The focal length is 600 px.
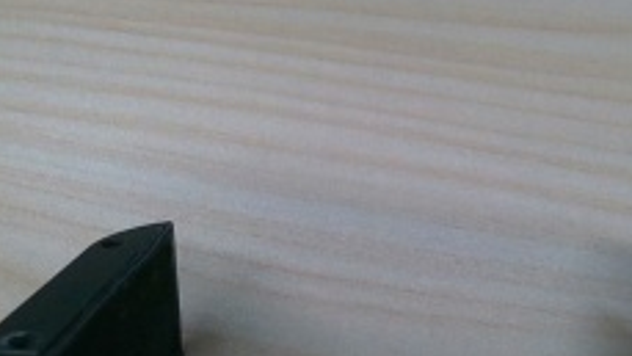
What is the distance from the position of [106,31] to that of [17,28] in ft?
0.068

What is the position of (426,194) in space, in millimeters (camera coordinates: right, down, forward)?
(21, 3, 115)

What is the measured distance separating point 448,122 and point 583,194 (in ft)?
0.099

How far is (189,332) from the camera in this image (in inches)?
4.06

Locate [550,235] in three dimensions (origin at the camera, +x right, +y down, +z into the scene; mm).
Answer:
(44, 11, 108)

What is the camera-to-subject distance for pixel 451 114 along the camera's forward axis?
125 mm

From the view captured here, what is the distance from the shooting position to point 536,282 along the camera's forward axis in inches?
4.07

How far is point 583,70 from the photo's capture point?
129mm

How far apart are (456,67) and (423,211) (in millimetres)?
37

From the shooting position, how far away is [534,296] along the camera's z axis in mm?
102

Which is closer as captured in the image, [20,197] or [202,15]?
[20,197]

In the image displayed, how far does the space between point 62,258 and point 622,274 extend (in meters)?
0.102

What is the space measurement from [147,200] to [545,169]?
0.078 metres

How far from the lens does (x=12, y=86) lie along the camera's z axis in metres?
0.135

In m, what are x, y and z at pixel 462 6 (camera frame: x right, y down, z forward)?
(0.035, -0.040, 0.142)

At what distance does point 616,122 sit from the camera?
0.398ft

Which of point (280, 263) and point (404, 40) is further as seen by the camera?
point (404, 40)

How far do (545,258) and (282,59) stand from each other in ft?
0.230

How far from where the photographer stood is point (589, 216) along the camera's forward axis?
0.110 m

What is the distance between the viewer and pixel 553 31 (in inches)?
5.36
